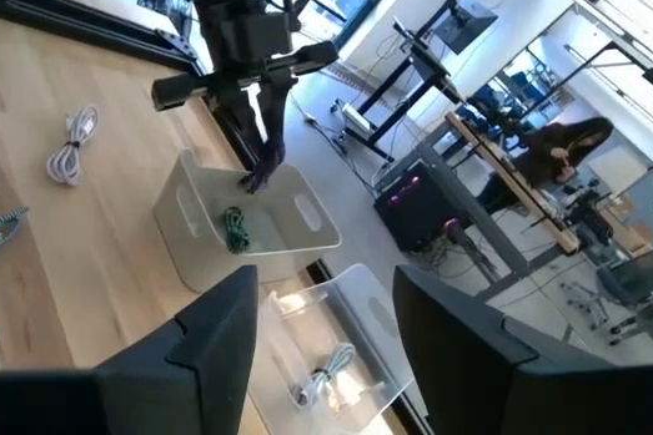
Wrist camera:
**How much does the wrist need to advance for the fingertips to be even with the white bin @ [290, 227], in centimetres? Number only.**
41.4

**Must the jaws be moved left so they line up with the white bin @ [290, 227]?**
Yes.

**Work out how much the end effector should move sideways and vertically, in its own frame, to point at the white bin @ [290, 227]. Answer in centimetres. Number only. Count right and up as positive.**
-1.7, -16.0

